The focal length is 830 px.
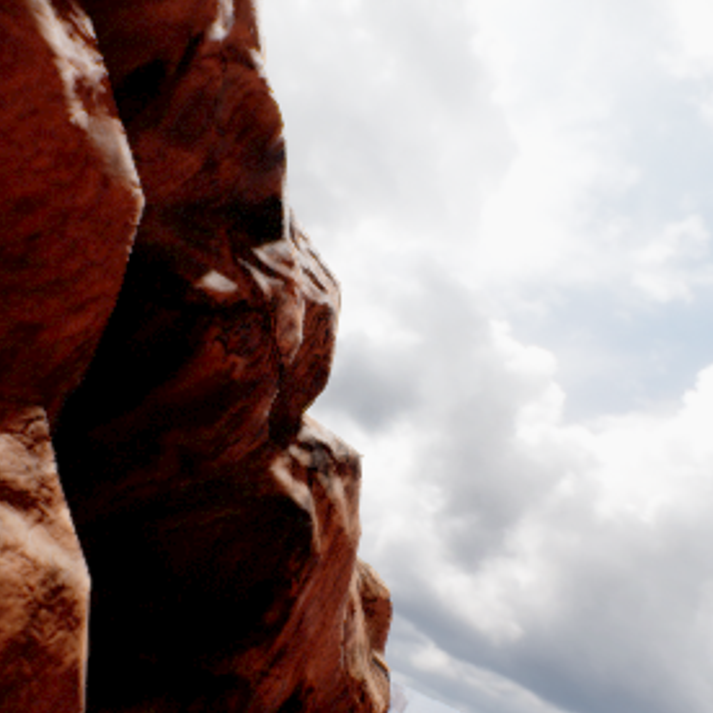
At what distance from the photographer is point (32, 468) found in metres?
5.47

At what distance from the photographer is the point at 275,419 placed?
1099 cm

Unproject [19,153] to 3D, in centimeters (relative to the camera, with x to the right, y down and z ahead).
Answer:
(-195, -115, 496)

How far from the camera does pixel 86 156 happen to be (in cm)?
546

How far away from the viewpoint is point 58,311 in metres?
5.81

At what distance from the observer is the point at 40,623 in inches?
191

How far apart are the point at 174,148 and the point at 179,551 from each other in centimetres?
431

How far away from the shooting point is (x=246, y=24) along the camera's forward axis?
8669 mm

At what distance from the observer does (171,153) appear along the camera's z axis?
8.39 metres

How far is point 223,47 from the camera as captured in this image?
8.16 meters

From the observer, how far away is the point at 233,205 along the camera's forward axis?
33.8ft

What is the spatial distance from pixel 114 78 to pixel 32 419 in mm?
3286

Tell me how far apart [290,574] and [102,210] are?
18.5 feet

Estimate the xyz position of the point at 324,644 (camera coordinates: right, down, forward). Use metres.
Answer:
(-0.47, 4.33, 12.00)

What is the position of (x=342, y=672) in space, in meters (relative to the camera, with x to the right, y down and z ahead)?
(-0.22, 5.11, 12.86)

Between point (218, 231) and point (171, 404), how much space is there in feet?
6.94
